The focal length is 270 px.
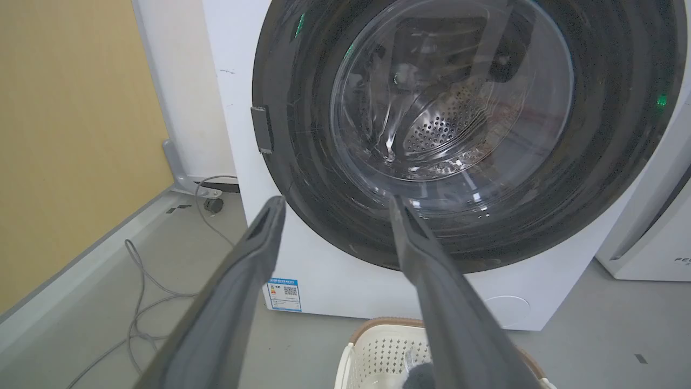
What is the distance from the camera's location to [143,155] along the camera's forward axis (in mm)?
871

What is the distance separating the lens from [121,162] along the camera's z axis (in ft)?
2.62

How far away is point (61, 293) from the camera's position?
0.67m

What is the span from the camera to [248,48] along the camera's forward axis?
32.5cm

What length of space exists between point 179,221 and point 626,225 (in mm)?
1369

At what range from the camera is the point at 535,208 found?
0.36m

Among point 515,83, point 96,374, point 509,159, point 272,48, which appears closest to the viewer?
point 272,48

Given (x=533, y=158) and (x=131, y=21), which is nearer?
(x=533, y=158)

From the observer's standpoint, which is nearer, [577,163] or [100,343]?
[577,163]

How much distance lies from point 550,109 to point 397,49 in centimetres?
21.8

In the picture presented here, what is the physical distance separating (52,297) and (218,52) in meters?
0.83

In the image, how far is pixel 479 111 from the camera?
0.38 m

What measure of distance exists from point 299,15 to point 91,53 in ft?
2.49

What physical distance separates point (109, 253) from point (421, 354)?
36.97 inches

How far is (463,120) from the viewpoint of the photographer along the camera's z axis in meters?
0.39

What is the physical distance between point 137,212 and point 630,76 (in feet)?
3.88

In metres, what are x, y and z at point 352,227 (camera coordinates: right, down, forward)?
(0.017, 0.062, 0.411)

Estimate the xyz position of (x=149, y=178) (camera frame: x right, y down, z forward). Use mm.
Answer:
(-668, -31, 905)

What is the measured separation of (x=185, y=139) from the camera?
39.58 inches

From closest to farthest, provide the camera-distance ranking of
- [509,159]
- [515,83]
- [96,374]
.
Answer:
1. [515,83]
2. [509,159]
3. [96,374]

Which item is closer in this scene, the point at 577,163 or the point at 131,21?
the point at 577,163

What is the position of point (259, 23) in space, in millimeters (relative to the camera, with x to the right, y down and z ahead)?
(-98, -197, 311)

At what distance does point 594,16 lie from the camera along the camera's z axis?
9.72 inches
